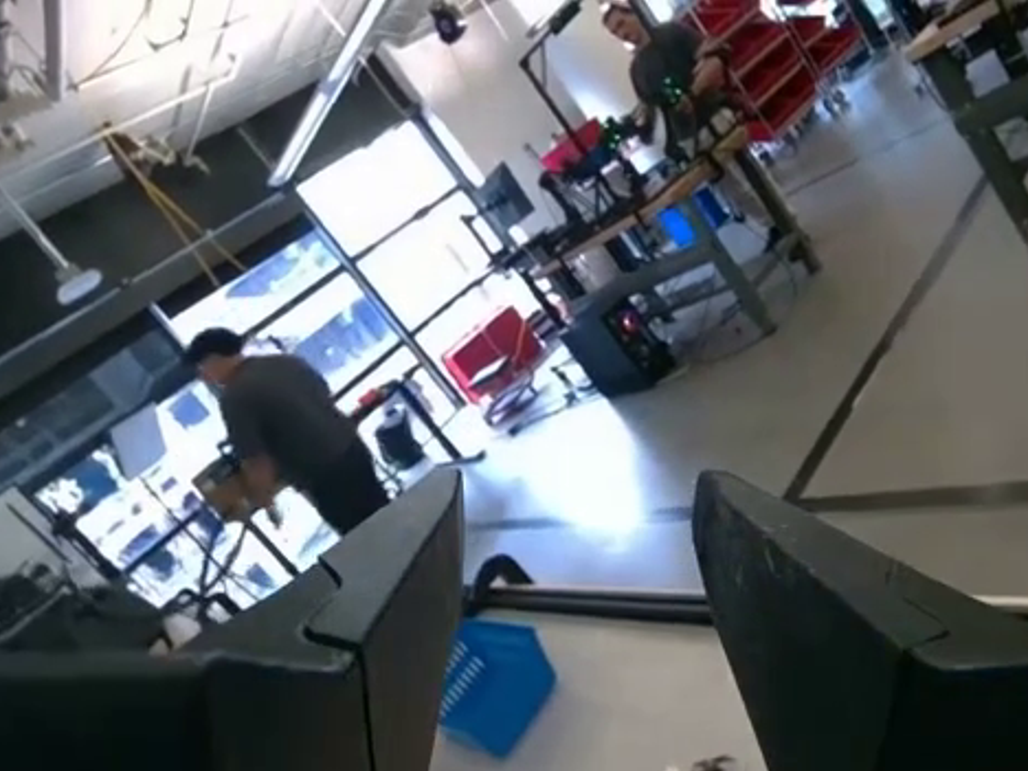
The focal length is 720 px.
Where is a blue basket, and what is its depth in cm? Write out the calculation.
Position in the image: (497, 690)
Opposite edges: (477, 745), (516, 626)
Apparent size = √((516 - 477)² + (745 - 626)²) = 125 px
Actual size ≈ 11.1 cm
Depth = focal length · actual size / apparent size = 720 · 11.1 / 125 = 63.9 cm
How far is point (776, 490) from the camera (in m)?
2.253
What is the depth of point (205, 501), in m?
3.711
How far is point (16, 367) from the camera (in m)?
4.005
